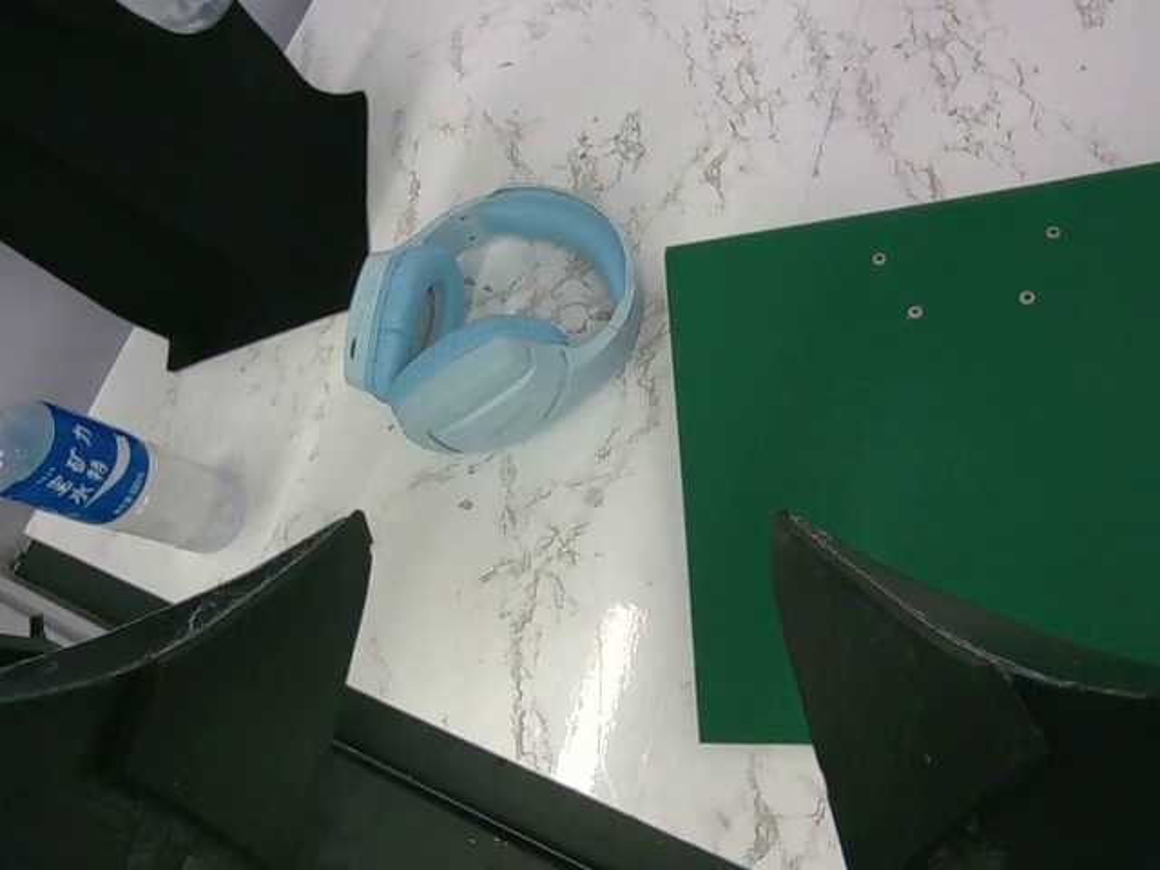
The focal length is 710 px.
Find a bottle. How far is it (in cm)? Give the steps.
Location: (69, 466)
Edge pixels: (103, 524), (132, 436)
Apparent span = √((132 − 103)² + (524 − 436)²) = 93 px
Physical span ≈ 5.9 cm
Distance = focal length × physical span / apparent span = 710 × 5.9 / 93 = 45.0 cm
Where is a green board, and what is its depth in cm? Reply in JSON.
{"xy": [928, 379], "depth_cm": 36.9}
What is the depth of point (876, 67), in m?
0.51
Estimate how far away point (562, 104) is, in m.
0.60
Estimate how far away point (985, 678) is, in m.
0.07
